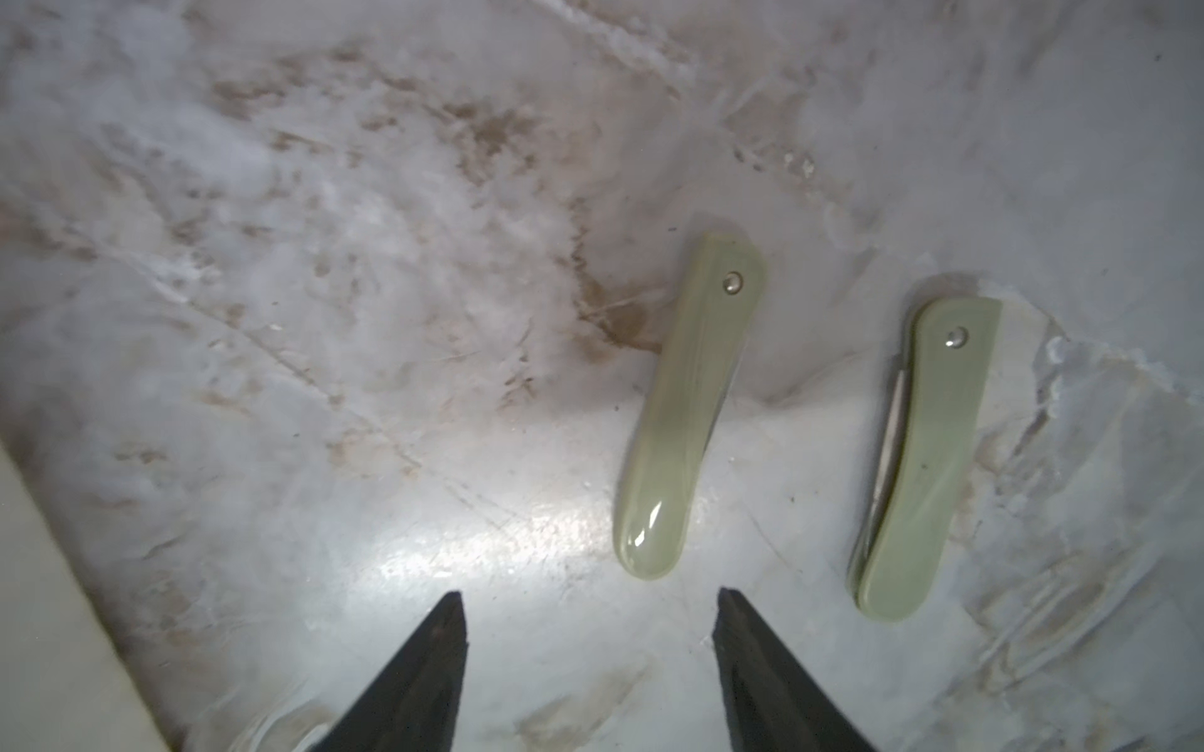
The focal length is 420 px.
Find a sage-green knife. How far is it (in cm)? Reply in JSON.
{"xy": [725, 277], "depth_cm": 11.5}
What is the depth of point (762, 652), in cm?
7.4
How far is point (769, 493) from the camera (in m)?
0.14
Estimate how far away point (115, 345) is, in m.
0.13
